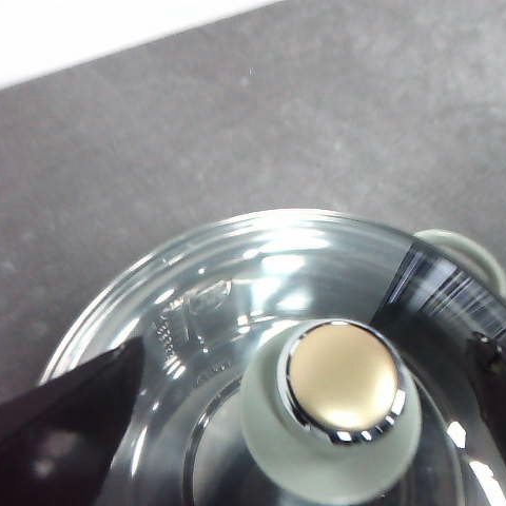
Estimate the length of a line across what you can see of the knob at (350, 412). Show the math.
True span ≈ 7.0 cm
Opposite edges: (241, 412), (420, 412)
Apparent span = 420 - 241 = 179 px
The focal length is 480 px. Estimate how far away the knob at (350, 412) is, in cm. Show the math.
Depth = focal length * true span / apparent span = 480 * 7.0 / 179 = 18.8 cm
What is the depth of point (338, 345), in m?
0.18
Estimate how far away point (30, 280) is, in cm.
39.4
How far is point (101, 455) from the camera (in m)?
0.11
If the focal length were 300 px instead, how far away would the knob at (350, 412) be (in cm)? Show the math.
Depth = focal length * true span / apparent span = 300 * 7.0 / 179 = 11.7 cm
